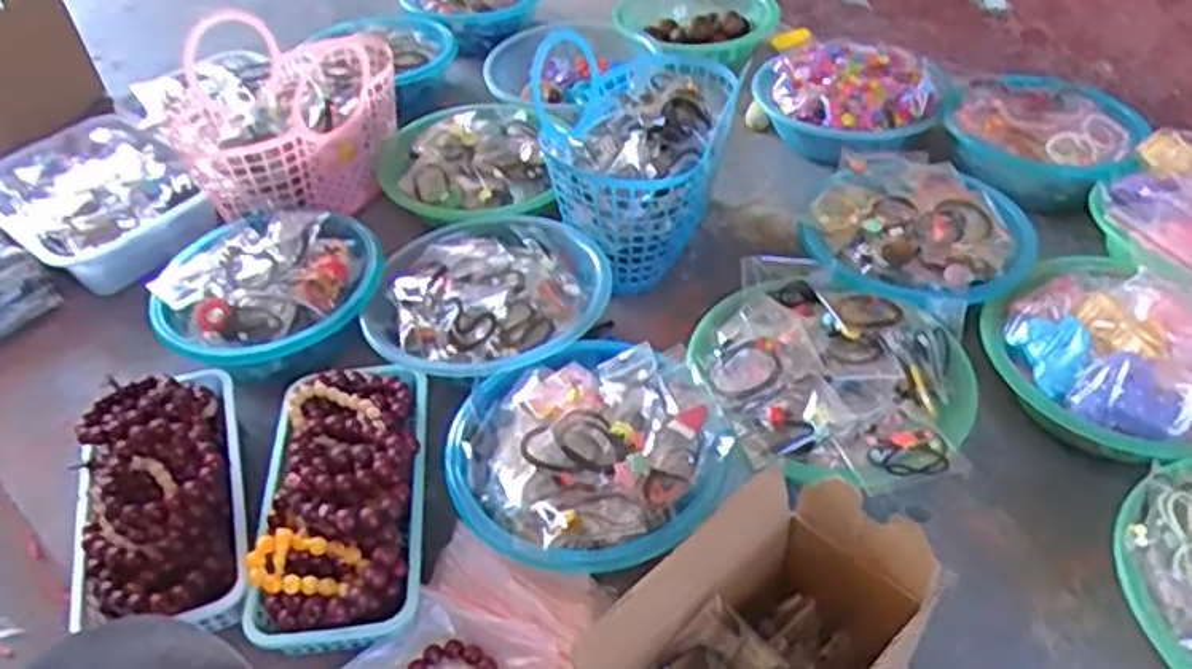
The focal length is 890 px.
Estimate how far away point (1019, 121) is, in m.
1.007
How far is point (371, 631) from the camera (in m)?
0.689
